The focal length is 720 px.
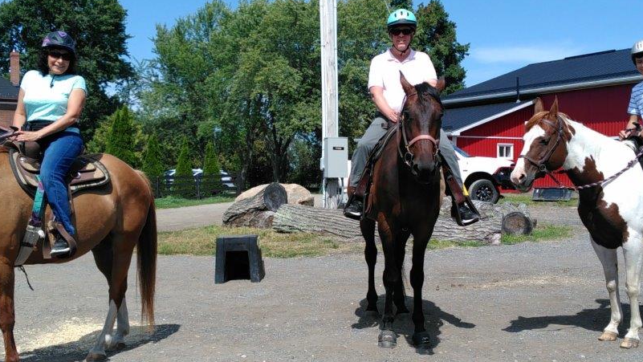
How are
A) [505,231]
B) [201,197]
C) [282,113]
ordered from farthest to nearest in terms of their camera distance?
[282,113], [201,197], [505,231]

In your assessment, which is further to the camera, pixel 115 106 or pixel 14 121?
pixel 115 106

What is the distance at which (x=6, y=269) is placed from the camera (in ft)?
18.0

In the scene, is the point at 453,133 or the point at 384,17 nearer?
the point at 453,133

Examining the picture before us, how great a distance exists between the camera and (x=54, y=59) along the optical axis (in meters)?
6.12

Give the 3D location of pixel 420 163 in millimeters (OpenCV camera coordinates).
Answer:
(755, -135, 5479)

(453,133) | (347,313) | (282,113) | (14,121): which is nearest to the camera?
(14,121)

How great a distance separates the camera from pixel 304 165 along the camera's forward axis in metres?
51.3

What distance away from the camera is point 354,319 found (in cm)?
744

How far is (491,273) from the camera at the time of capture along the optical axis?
1051cm

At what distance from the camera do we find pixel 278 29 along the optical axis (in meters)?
42.7

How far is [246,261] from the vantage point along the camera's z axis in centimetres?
1084

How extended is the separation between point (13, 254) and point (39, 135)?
38.2 inches

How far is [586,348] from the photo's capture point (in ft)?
19.8

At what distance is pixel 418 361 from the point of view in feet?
18.9

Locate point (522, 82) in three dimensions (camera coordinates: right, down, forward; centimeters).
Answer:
(958, -469, 3401)

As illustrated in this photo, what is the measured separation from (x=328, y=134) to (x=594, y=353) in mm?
11529

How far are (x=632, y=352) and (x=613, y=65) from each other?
27456mm

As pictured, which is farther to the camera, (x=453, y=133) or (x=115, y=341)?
(x=453, y=133)

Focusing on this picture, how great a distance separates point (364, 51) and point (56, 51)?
1500 inches

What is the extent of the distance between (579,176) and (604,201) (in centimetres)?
30

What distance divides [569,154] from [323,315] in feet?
10.0

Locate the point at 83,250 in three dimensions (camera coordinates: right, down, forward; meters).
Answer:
(-2.03, 0.59, 6.16)
